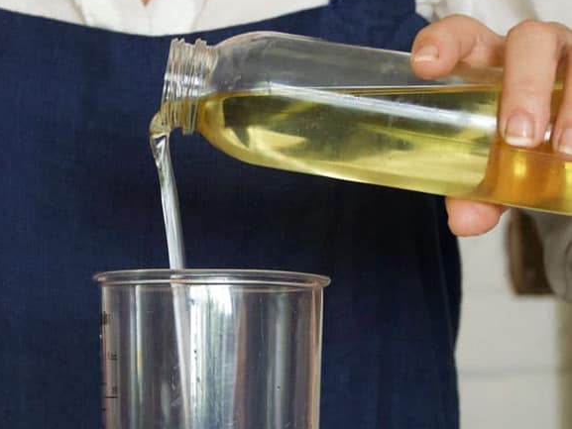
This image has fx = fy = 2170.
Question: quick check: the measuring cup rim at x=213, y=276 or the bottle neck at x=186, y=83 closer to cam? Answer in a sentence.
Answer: Comparing how far the measuring cup rim at x=213, y=276 and the bottle neck at x=186, y=83 are from the camera, the nearer is the measuring cup rim.

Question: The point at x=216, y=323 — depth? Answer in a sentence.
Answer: The image puts the point at x=216, y=323 at a depth of 75.8 cm.

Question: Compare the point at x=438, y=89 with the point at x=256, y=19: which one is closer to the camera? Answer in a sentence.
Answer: Checking the point at x=438, y=89 against the point at x=256, y=19, the one with less depth is the point at x=438, y=89.

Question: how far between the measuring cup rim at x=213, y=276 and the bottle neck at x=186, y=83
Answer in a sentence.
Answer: The vector from the measuring cup rim at x=213, y=276 to the bottle neck at x=186, y=83 has a length of 15.9 cm.

